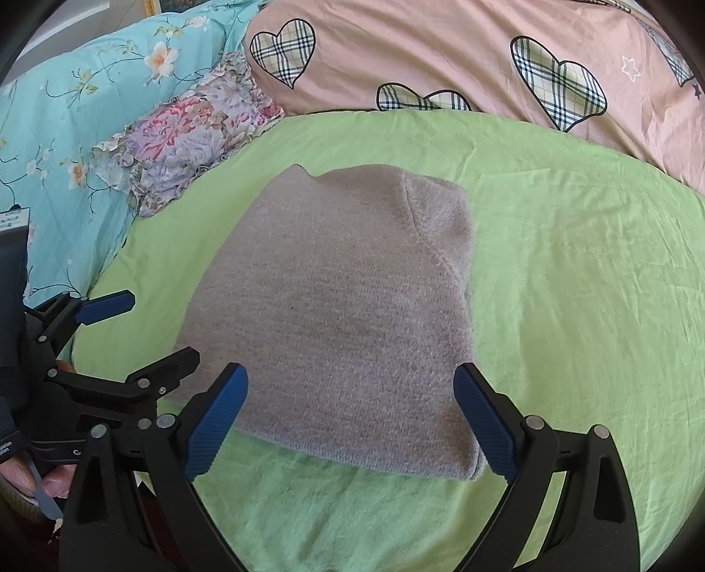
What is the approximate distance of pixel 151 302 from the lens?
279 millimetres

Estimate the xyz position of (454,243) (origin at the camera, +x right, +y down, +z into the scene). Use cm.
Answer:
(8.2, -3.6, 19.8)

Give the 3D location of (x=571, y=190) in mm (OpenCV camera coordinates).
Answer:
(329, -148, 280)

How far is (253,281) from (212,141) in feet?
1.710

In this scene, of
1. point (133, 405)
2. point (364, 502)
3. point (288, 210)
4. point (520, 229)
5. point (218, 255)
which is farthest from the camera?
point (520, 229)

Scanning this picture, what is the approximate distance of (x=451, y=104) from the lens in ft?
1.371

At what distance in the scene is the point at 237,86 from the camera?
508 millimetres

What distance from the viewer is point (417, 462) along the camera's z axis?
4.81 inches

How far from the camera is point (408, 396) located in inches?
5.78

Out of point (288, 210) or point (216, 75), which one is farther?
point (216, 75)

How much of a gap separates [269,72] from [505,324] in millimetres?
730

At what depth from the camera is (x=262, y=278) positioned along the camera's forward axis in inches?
7.31

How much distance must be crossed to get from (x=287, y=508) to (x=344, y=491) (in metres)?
0.042

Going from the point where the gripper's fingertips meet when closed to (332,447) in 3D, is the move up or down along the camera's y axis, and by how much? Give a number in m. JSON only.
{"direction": "down", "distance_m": 0.052}

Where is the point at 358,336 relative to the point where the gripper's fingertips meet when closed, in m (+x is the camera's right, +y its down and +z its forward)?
(0.004, -0.009, 0.029)

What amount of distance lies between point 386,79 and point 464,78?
0.158m

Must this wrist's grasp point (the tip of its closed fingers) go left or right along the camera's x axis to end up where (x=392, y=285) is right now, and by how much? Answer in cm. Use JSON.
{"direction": "right", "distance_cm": 2.5}

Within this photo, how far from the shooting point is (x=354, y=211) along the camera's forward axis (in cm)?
23.8

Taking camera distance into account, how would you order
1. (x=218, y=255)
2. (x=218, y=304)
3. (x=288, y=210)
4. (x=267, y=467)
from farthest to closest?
(x=288, y=210)
(x=218, y=255)
(x=218, y=304)
(x=267, y=467)

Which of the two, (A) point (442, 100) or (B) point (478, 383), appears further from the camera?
(A) point (442, 100)

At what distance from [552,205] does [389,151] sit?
0.263 metres

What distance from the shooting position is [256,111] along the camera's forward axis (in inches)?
22.34

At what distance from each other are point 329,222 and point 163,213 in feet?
1.443

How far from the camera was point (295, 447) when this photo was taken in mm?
139

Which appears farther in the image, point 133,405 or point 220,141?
point 220,141

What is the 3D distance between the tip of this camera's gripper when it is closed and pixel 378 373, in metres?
0.031

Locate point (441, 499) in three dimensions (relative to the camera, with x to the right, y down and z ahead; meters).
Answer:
(0.059, 0.134, 0.128)
